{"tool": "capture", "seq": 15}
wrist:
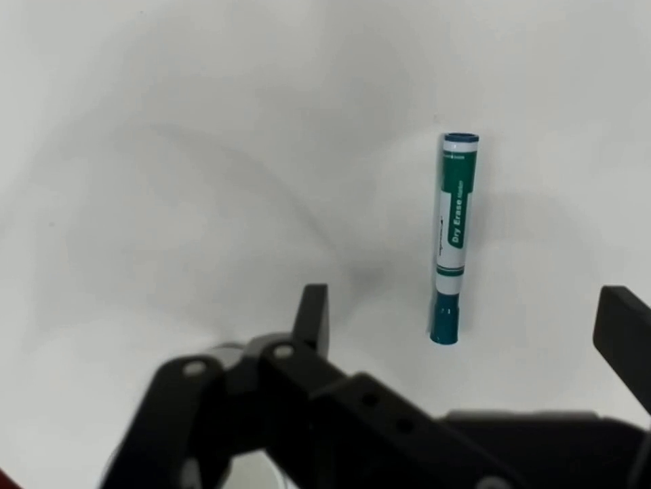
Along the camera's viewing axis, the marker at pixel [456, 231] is 11.0 inches out.
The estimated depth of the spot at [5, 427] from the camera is 13.8 inches.
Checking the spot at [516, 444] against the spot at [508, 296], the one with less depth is the spot at [516, 444].
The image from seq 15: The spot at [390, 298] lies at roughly 12.2 inches from the camera.
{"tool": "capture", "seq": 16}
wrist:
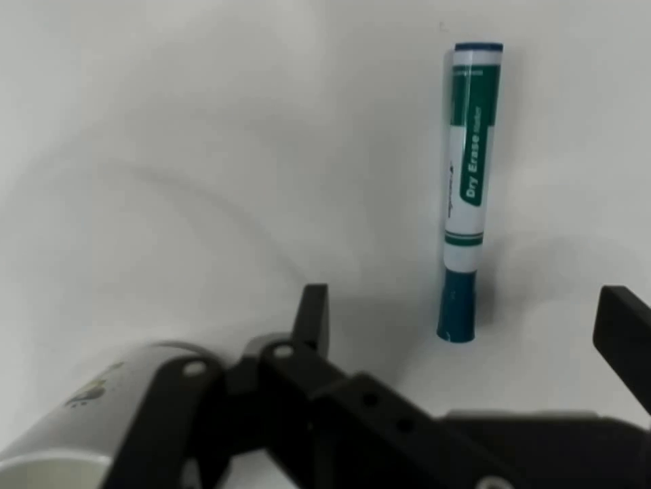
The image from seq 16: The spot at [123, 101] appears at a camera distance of 8.3 inches.
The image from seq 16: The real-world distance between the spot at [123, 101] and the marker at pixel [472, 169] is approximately 5.6 inches.
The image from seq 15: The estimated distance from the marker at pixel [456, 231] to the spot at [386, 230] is 1.6 inches.
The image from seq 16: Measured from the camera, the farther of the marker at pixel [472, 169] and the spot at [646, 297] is the spot at [646, 297].
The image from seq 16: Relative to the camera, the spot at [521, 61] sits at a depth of 7.7 inches.
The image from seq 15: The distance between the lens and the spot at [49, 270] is 12.2 inches.
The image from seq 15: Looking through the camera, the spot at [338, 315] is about 12.4 inches away.
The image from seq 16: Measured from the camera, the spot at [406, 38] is 7.7 inches away.
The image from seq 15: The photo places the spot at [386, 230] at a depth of 11.7 inches.
